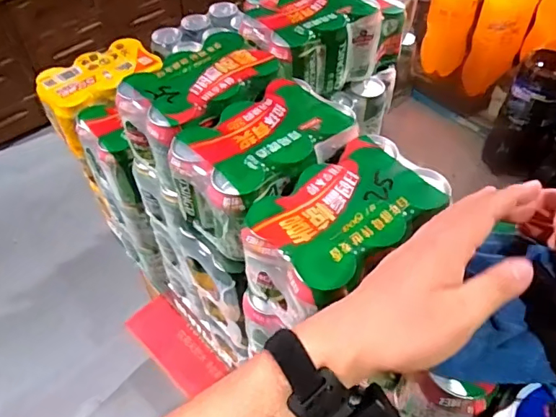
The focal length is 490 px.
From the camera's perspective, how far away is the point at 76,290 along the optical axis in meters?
1.816

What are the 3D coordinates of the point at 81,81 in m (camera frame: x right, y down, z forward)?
(-0.327, -0.212, 0.819)

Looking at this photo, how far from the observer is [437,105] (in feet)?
4.349

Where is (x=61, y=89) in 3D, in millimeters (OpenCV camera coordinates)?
(-351, -193, 799)

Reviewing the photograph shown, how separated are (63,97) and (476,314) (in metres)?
0.704

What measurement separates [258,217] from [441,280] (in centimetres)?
19.5

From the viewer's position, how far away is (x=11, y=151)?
2597 mm

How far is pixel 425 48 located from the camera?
1317 mm

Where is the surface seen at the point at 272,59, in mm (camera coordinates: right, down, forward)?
(-7, -192, 637)

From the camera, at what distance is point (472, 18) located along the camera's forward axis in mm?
1198

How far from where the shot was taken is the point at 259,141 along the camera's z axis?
1.767 ft

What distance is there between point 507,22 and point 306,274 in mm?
964

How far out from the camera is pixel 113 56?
861mm

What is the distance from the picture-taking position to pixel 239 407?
1.049ft

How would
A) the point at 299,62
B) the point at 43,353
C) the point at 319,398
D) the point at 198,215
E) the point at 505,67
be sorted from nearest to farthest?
the point at 319,398, the point at 198,215, the point at 299,62, the point at 505,67, the point at 43,353

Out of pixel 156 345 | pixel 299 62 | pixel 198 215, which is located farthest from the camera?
pixel 156 345

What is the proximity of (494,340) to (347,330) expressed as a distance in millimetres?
116

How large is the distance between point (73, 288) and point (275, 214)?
1567 mm

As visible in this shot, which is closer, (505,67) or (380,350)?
(380,350)

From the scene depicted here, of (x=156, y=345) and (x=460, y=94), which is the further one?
(x=460, y=94)

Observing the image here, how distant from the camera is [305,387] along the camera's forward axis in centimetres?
32.2

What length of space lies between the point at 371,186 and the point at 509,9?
846mm

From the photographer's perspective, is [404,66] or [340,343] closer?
[340,343]
